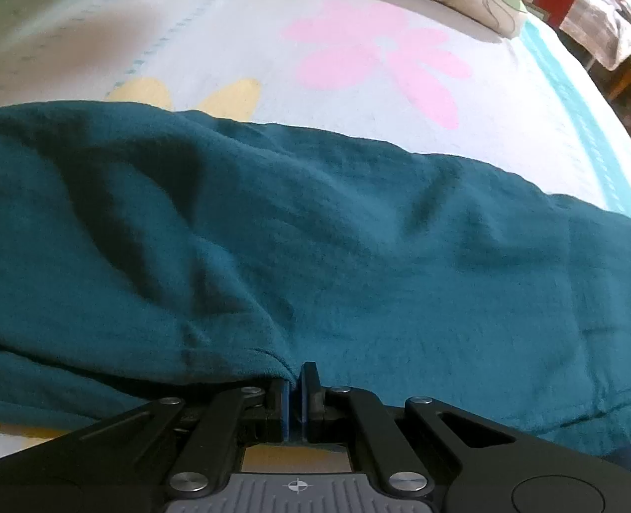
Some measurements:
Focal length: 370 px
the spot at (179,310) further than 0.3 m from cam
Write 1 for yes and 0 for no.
0
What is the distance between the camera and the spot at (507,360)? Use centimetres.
17.9 cm
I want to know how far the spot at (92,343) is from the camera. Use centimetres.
13.3 cm
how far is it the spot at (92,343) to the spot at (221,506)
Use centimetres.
11.6 cm
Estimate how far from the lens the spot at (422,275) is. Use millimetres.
187 mm
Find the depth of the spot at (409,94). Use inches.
13.1 in
